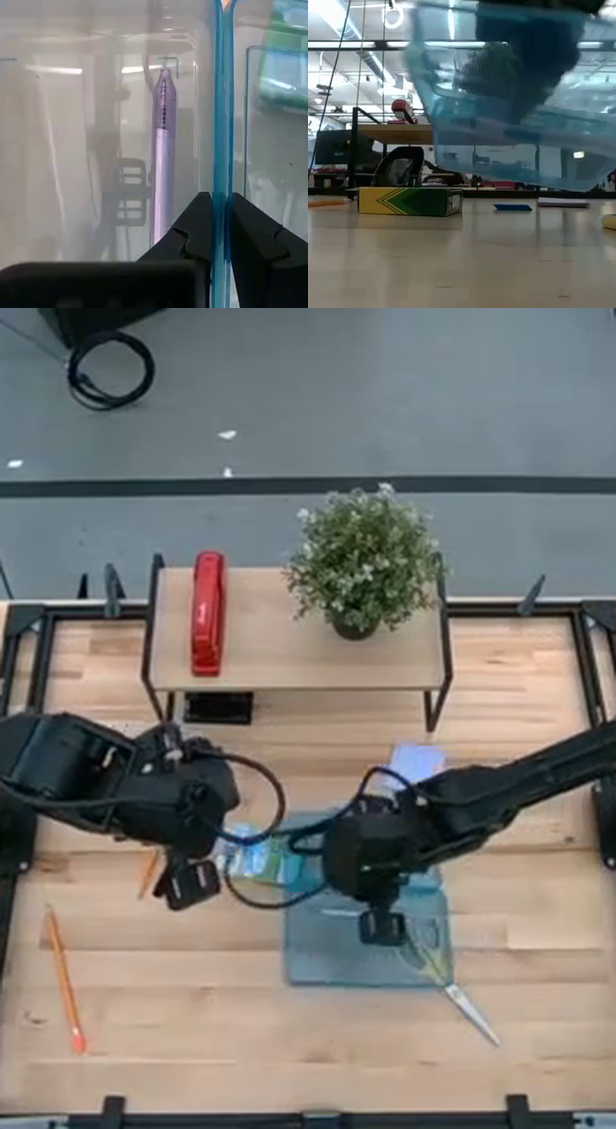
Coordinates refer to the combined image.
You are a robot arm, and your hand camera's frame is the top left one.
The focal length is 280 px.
Looking at this photo, what's the depth of the surface at column 228, row 128?

7.8 inches.

What's the depth of the surface at column 256, row 178 in this frame?

7.5 inches.

What's the distance between the surface at column 228, row 128 and the surface at column 257, row 28?

3.1 inches.

Depth to the surface at column 291, row 68, please.

7.3 inches.

depth from camera for the surface at column 229, row 113

7.9 inches.

The surface at column 257, row 28 closer than the surface at column 109, row 267? Yes or no?

No.

